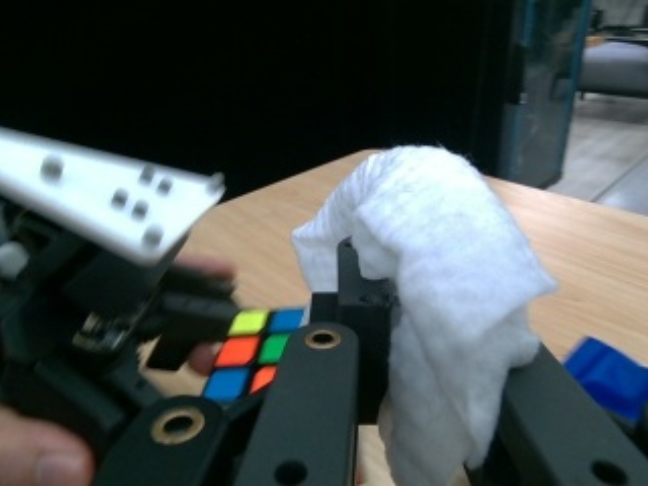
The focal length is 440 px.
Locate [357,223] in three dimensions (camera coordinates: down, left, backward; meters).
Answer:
(-0.004, -0.007, -0.088)

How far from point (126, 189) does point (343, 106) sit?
134.4cm

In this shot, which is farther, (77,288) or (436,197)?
(77,288)

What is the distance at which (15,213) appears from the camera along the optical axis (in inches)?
7.50

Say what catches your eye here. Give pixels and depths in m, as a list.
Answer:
- wipe [440,292]: 0.066 m

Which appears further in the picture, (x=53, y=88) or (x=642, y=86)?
(x=642, y=86)

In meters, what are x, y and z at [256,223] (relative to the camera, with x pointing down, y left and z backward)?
(-0.022, 0.075, -0.504)

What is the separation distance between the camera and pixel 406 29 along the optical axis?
1.297m

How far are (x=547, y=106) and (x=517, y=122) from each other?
0.293 m

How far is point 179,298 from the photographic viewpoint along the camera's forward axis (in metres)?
0.208

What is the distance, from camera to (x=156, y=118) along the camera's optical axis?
105.0 cm

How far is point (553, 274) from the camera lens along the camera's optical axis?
364mm

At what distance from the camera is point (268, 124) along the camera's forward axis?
1.251m

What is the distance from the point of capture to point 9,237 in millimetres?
183

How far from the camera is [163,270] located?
0.163 meters

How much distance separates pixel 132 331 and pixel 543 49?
5.521 feet

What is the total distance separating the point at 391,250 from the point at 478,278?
1.7 centimetres

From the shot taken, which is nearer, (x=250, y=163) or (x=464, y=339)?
(x=464, y=339)
